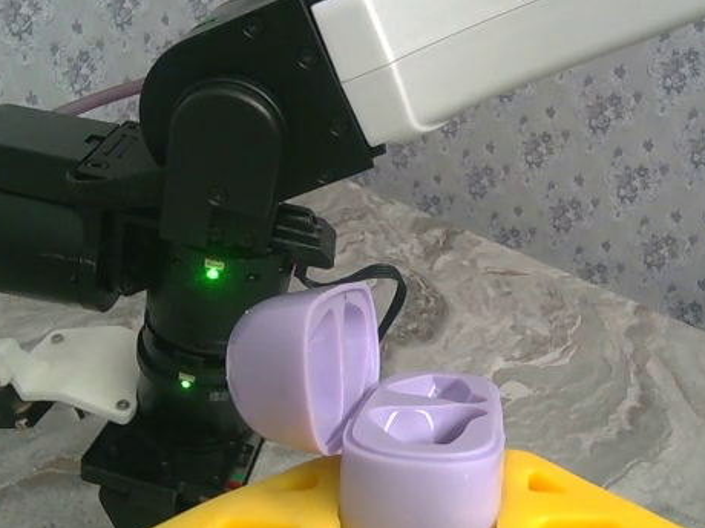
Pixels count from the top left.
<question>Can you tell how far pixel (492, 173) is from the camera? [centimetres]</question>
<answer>74.7 cm</answer>
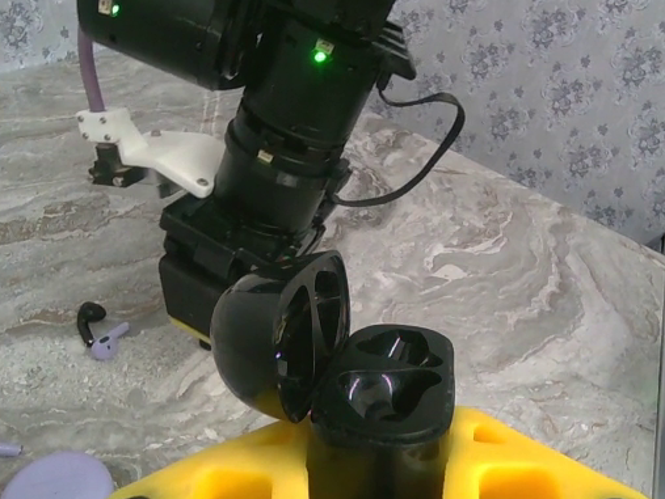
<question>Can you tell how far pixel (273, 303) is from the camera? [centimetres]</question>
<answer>6.6 cm</answer>
